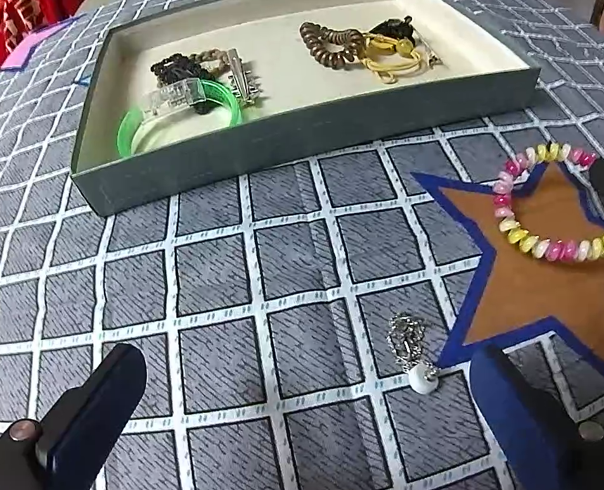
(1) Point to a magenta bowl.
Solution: There isn't a magenta bowl in this view.
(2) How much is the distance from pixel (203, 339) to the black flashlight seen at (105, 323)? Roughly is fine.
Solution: I can't spot any black flashlight.
